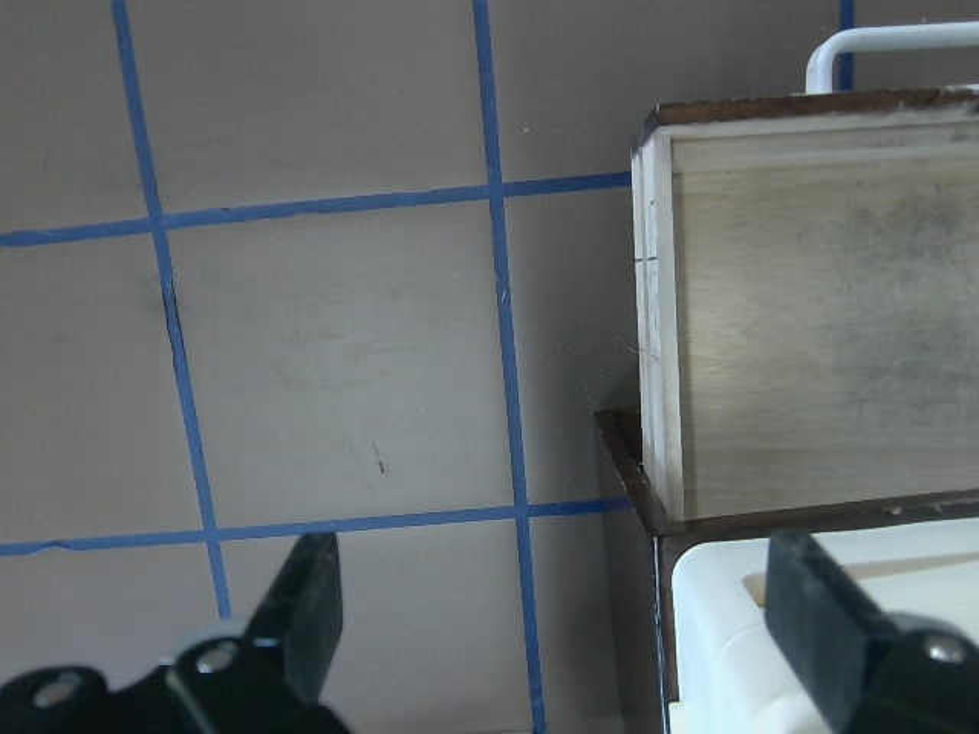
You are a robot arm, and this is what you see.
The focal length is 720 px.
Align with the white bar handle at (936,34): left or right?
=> right
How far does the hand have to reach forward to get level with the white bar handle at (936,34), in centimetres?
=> around 22 cm
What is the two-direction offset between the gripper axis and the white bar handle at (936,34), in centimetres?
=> right 19 cm, then up 16 cm
